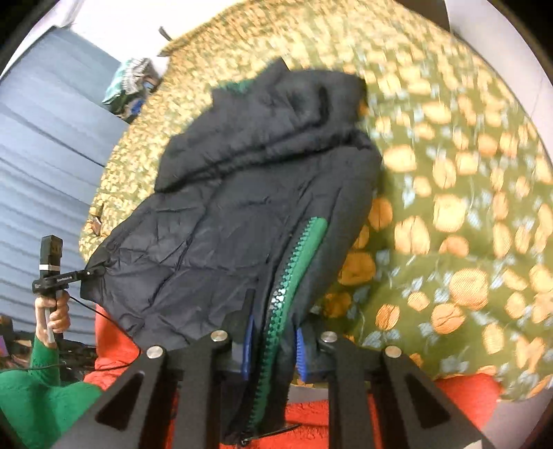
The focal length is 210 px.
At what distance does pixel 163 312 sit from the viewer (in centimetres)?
26.2

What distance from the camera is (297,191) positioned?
268mm

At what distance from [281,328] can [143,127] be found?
129.1cm

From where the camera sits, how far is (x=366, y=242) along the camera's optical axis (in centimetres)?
23.1

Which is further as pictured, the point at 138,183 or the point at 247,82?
the point at 138,183

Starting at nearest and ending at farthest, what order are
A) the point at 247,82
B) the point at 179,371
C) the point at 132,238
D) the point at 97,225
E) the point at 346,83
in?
the point at 179,371
the point at 346,83
the point at 132,238
the point at 247,82
the point at 97,225

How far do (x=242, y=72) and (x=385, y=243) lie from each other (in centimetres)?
69.3

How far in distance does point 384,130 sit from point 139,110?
7.626 ft

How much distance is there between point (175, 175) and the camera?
1.346ft

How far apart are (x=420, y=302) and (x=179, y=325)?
0.288m

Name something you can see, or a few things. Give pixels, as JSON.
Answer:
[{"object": "green zipper", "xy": [293, 262]}]

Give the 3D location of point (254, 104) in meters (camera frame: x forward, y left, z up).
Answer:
(0.351, 0.036, 0.259)

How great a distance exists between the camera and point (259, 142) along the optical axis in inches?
12.34

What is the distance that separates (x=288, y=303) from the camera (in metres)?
0.096

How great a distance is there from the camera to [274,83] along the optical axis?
0.362 metres

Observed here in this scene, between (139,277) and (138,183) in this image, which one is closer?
(139,277)

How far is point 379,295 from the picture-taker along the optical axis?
20.1cm

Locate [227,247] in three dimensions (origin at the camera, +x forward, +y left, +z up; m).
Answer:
(0.284, 0.062, -0.012)
